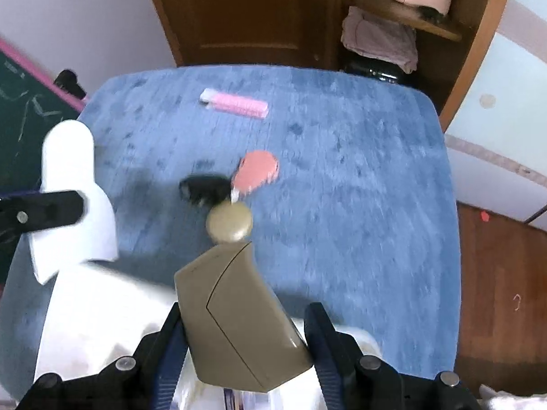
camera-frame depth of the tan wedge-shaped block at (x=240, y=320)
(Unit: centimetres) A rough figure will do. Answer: 10 centimetres.
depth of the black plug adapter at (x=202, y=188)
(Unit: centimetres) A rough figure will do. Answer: 31 centimetres.
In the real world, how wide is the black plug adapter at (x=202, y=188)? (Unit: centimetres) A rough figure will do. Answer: 4 centimetres.
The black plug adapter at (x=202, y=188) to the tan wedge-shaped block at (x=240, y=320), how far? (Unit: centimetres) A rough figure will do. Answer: 24 centimetres.
